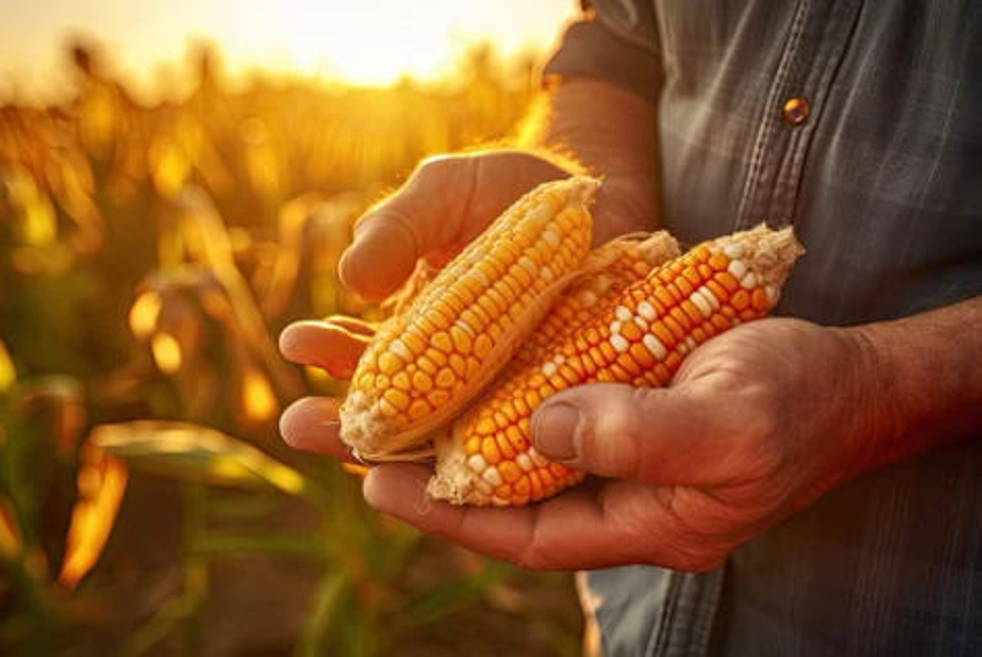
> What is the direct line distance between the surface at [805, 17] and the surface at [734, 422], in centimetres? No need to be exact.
approx. 16 centimetres
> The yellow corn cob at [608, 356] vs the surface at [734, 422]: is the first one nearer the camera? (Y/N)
N
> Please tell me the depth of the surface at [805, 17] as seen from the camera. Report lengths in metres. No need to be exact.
approx. 0.48 metres
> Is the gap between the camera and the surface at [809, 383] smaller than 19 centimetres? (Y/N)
N
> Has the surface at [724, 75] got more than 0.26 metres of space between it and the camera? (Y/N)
Y
